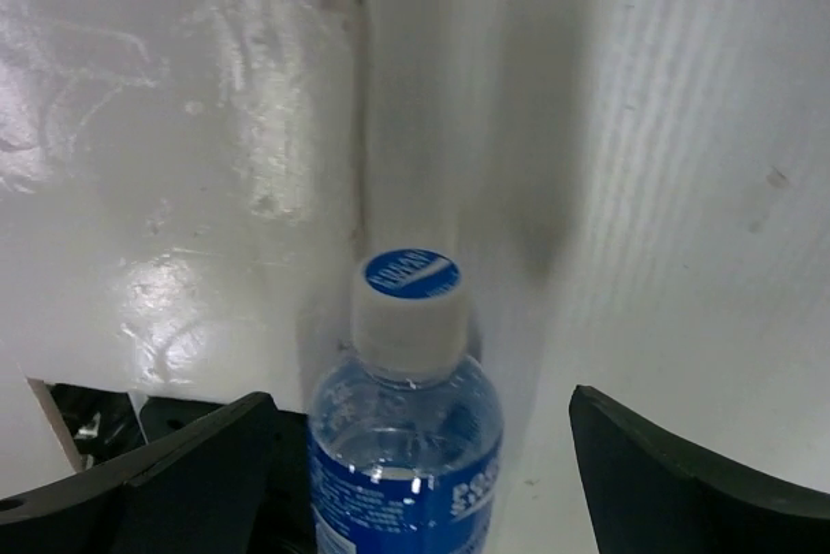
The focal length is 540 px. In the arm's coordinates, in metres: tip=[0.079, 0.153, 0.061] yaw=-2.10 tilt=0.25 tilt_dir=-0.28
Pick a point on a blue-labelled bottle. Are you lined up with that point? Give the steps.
Blue-labelled bottle: pixel (405, 416)
Going straight down, the gripper lands at: (421, 402)
Gap right in the picture ≈ -0.003 m
Gap up in the picture ≈ 0.002 m
Picture right, in the arm's axes = (cos(yaw), sin(yaw)) = (cos(-2.10), sin(-2.10)) = (-0.505, -0.863)
Picture up, in the arm's axes = (-sin(yaw), cos(yaw)) = (0.863, -0.505)
Move = gap right × picture right + gap up × picture up = -0.003 × (-0.505, -0.863) + 0.002 × (0.863, -0.505) = (0.003, 0.002) m
Target = tip + move = (0.079, 0.153) + (0.003, 0.002) = (0.082, 0.155) m
Distance to move = √(0.003² + 0.002²) = 0.004 m
Lined up (within 0.02 m)? 0.004 < 0.02, so yes
